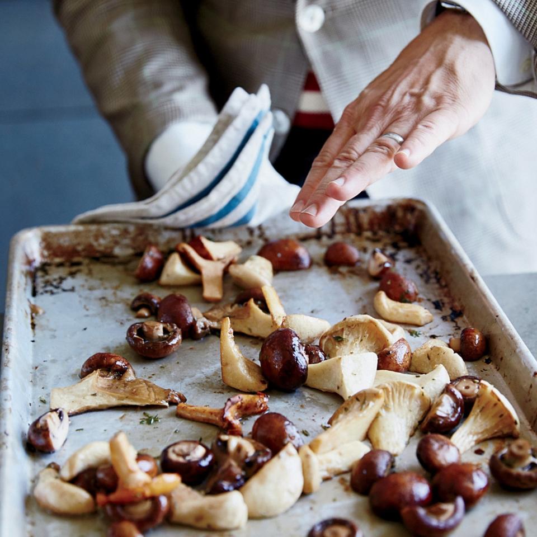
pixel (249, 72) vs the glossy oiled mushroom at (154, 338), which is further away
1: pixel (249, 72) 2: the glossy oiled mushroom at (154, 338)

1

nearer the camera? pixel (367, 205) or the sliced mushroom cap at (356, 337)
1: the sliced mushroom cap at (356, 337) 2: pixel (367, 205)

1

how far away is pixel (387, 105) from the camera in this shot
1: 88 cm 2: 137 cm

1

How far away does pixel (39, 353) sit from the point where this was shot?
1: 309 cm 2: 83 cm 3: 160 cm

2

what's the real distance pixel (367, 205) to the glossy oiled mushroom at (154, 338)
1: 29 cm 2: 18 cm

1

